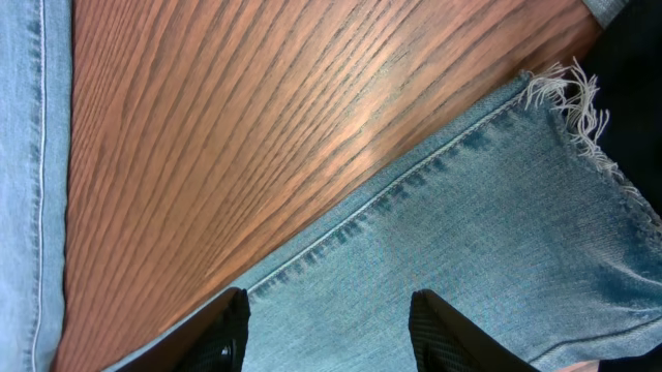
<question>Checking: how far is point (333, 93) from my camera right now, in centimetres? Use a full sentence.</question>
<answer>Looking through the camera, point (333, 93) is about 17.5 cm away.</answer>
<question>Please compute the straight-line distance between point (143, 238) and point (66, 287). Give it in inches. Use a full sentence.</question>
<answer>The distance of point (143, 238) from point (66, 287) is about 5.3 in.</answer>
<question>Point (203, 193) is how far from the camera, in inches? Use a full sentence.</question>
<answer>The estimated depth of point (203, 193) from the camera is 8.9 in.</answer>
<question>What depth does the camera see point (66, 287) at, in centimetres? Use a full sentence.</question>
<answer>Seen from the camera, point (66, 287) lies at a depth of 31.8 cm.</answer>
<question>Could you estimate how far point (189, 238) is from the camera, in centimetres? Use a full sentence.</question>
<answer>Seen from the camera, point (189, 238) lies at a depth of 24.3 cm.</answer>
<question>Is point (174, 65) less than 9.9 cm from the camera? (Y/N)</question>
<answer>N</answer>
